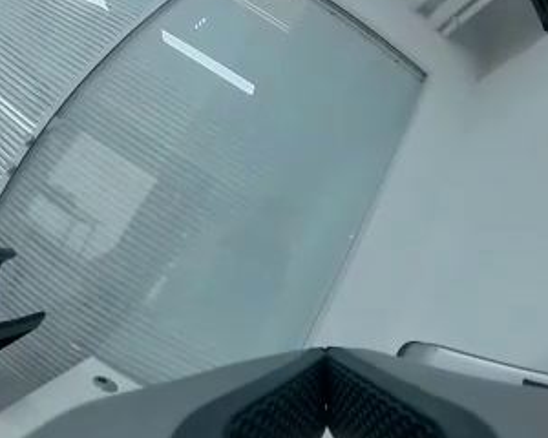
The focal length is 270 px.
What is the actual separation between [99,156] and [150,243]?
31.3 centimetres

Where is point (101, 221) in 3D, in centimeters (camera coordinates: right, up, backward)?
(-50.6, -0.8, -77.0)

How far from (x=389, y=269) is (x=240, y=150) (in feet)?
2.101

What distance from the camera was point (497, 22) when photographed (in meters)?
1.095

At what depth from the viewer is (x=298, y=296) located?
2.761 feet

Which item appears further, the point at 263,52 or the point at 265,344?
the point at 263,52

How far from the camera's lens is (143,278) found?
0.774m

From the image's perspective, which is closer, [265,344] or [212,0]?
[265,344]

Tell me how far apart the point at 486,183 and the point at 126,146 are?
116.2 cm

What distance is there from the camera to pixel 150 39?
0.863 meters

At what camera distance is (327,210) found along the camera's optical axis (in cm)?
89.5

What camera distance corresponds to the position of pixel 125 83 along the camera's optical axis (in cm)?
82.9

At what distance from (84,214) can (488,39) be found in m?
2.134

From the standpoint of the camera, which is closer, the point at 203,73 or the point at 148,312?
the point at 148,312

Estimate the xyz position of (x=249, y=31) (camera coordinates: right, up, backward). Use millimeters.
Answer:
(-114, 700, -933)

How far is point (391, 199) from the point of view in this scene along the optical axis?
92.7 centimetres

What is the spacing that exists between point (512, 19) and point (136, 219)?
2099mm

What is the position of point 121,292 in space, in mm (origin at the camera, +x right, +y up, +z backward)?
(-443, -209, -758)

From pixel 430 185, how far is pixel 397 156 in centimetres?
18.2

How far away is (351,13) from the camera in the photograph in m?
1.020

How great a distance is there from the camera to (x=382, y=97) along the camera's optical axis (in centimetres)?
100.0
